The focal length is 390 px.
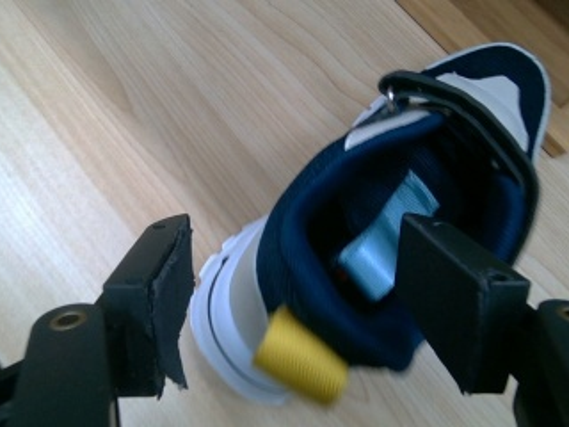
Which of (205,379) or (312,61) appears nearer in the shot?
(205,379)

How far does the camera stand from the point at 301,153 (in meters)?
0.221

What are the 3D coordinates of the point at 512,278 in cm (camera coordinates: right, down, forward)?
(4.0, 1.1, 6.9)

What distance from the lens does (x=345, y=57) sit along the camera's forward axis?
242 millimetres

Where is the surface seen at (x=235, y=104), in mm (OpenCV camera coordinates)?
(-28, -63, 222)

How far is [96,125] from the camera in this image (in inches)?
8.09

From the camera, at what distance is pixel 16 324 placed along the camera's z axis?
0.176 meters

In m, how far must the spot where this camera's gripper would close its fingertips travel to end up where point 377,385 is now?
0.125

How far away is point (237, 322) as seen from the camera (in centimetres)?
15.6

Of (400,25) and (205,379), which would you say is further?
(400,25)

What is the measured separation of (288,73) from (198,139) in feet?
0.227

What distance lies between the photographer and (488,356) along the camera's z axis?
72mm

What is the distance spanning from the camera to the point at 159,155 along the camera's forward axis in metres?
0.207

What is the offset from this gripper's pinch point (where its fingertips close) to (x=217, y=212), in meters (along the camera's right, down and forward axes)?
(-0.038, -0.007, 0.092)

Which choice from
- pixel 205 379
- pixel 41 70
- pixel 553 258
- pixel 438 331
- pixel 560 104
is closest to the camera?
pixel 438 331

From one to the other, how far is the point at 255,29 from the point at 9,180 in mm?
164

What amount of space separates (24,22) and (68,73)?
0.140ft

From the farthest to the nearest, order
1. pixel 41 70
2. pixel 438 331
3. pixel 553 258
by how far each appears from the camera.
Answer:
pixel 553 258 > pixel 41 70 > pixel 438 331

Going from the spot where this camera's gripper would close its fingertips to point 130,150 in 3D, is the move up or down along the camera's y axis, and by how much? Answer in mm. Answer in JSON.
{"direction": "up", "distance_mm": 41}

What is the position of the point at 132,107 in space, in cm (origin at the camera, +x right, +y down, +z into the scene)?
(-8.5, -5.9, 21.1)

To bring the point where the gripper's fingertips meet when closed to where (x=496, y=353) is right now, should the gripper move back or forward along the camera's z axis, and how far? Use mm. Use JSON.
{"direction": "back", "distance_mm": 41}

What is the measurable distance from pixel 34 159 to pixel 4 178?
0.018m

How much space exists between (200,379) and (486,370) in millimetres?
144

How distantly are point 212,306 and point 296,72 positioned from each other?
14.8 centimetres

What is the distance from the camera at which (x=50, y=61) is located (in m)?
0.210

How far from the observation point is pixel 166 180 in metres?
0.204
